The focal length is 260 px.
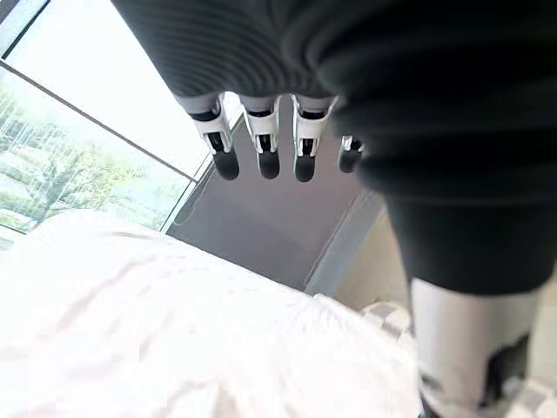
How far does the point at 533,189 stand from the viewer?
0.049m

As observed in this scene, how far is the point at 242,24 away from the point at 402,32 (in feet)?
0.118

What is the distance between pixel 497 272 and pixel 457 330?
0.065 ft

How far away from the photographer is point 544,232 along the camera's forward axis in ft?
0.179

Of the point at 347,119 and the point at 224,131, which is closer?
the point at 347,119

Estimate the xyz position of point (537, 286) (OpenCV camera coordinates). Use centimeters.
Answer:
(5.7, 1.6, 6.0)

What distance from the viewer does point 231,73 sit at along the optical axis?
0.079 metres

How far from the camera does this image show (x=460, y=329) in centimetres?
6.7

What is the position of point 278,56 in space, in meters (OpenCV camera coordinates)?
(-0.002, -0.042, 0.069)

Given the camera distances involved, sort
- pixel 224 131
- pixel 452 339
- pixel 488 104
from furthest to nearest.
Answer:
pixel 224 131 → pixel 452 339 → pixel 488 104

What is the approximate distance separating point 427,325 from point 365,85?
0.065m

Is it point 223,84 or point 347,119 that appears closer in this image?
point 347,119

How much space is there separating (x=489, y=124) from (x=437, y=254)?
0.098 feet

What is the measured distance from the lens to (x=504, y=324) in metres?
0.063

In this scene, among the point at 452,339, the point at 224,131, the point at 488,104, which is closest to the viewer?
the point at 488,104

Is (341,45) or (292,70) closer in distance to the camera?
(341,45)

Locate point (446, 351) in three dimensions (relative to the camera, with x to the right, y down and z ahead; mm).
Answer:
(44, 37, 72)

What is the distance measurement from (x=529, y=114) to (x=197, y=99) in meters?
0.097

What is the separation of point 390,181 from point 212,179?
5.118ft

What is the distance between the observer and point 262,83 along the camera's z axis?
0.080m

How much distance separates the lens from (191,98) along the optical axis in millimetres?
98

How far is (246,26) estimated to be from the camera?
6.1 cm

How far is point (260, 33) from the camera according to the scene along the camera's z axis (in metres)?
0.062
